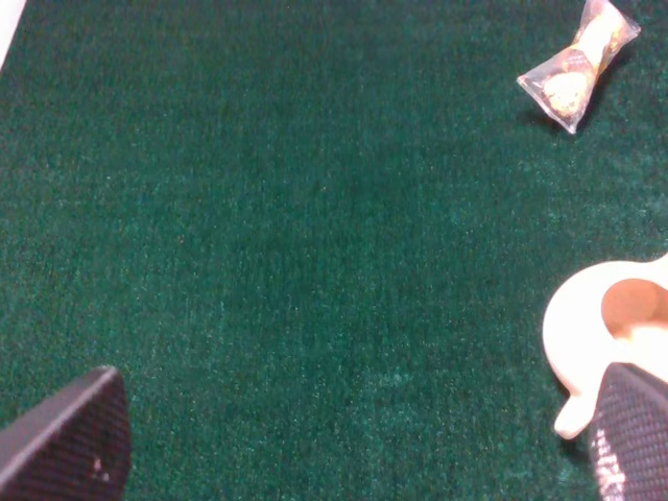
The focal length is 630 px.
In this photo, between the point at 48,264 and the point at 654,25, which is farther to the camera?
the point at 654,25

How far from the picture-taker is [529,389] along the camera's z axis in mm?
378

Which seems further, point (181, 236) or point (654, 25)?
point (654, 25)

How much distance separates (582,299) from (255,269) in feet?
0.66

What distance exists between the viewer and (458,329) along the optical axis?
0.40 meters

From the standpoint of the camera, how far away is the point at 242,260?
420 mm

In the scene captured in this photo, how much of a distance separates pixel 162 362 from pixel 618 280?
0.27 metres

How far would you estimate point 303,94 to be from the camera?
0.50m

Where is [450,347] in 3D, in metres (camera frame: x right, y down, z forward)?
(0.072, 0.061, 0.391)

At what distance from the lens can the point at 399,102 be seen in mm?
499

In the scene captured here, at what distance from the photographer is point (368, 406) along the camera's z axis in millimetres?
370

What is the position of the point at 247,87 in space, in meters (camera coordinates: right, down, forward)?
(-0.067, -0.127, 0.504)

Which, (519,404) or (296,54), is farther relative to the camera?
(296,54)

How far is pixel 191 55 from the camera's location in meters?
0.52

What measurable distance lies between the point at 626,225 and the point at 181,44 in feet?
1.22

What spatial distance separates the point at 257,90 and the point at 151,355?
0.750 ft

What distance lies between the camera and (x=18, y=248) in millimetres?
421
